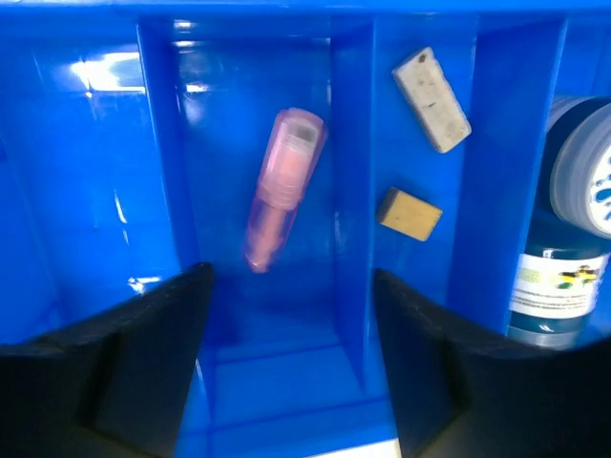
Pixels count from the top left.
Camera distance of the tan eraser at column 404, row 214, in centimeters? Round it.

Roughly 22 centimeters.

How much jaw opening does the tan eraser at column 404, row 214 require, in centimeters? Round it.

Looks like 2 centimeters.

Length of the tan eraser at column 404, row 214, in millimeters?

close to 34 millimeters

